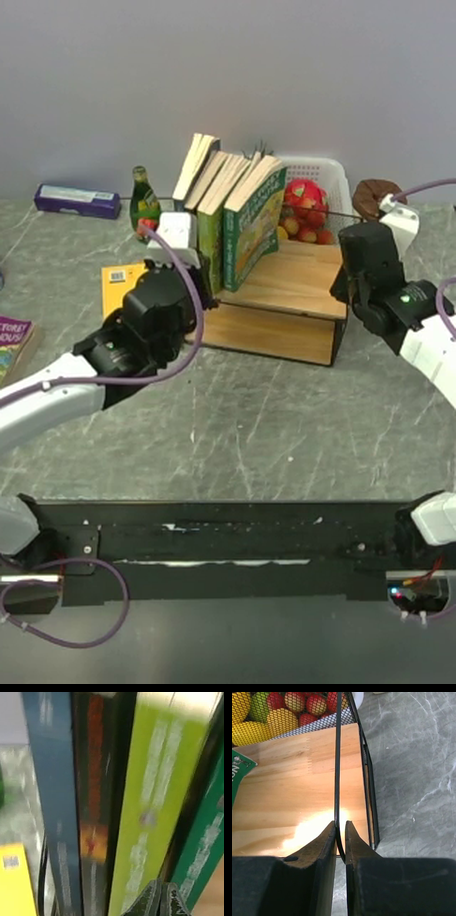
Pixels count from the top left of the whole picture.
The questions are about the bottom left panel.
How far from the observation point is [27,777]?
58.4cm

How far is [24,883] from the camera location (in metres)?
0.452

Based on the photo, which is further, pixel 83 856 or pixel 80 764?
pixel 83 856

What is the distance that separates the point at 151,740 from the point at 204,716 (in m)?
0.020

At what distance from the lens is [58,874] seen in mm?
204

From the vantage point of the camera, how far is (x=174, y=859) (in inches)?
7.95

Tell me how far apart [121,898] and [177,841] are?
47 millimetres

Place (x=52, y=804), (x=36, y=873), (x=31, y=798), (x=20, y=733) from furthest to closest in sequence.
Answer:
(x=20, y=733) → (x=31, y=798) → (x=36, y=873) → (x=52, y=804)

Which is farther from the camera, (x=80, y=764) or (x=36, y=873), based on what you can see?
(x=36, y=873)

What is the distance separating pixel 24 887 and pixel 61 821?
304mm

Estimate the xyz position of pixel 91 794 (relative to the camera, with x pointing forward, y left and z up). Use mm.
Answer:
(152, 8, 3)

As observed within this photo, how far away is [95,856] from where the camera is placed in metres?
0.183

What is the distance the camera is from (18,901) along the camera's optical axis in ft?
1.429

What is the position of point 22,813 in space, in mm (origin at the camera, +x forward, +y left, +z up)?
(539, 122, -15)

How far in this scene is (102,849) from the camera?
17.8 centimetres

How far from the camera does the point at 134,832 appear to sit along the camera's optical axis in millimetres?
163

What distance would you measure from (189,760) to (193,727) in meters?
0.014

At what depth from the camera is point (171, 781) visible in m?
0.136

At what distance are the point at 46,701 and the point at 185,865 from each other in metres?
0.119

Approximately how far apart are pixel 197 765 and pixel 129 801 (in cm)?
3.2

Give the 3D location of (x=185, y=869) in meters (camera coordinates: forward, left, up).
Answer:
(0.205, -0.042, -0.037)

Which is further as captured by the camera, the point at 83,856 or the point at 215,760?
the point at 83,856

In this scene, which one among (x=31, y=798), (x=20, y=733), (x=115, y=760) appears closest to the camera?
(x=115, y=760)
